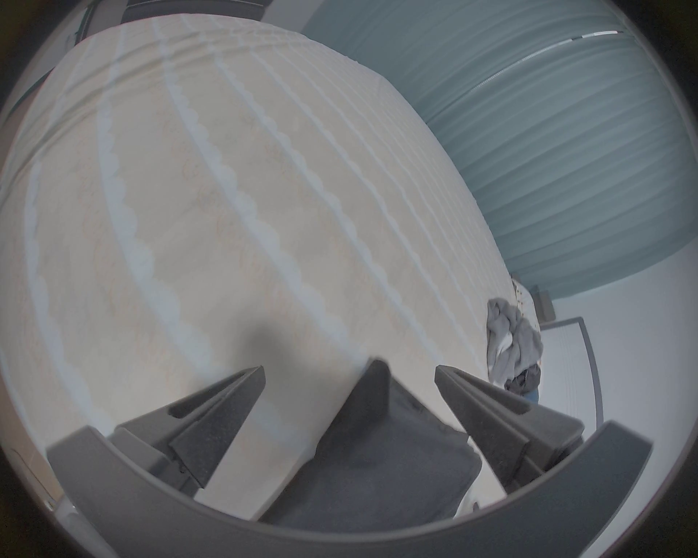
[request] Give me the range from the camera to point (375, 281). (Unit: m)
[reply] 0.179 m
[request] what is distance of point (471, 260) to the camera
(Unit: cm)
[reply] 41.6 cm
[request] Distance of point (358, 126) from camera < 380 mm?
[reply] yes
